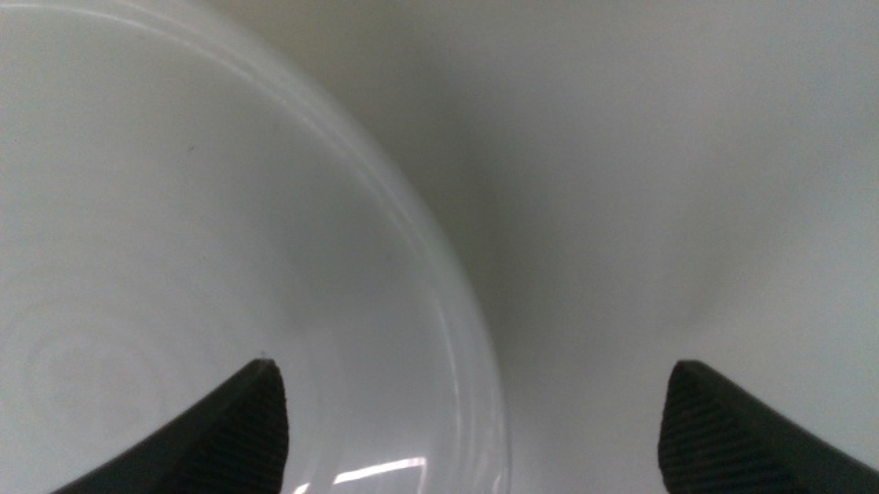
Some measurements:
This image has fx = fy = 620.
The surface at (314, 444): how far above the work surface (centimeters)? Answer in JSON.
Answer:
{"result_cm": 0.0}
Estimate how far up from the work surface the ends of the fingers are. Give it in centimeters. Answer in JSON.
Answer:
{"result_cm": 1.6}
